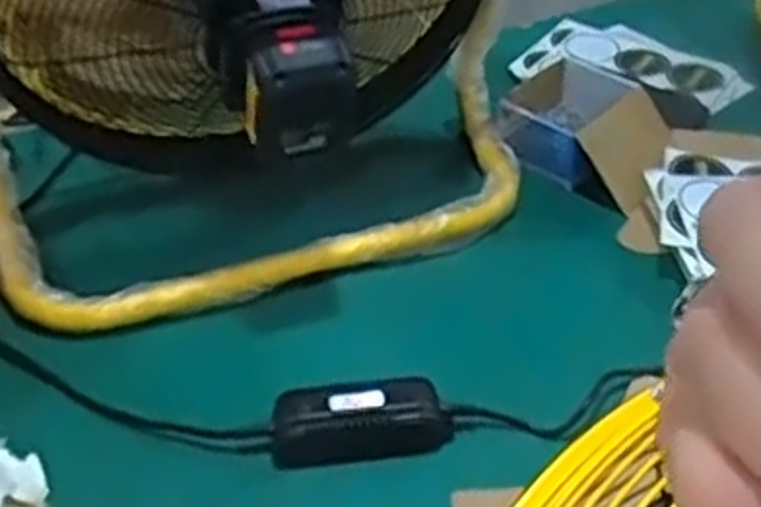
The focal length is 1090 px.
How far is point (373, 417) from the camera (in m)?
0.827
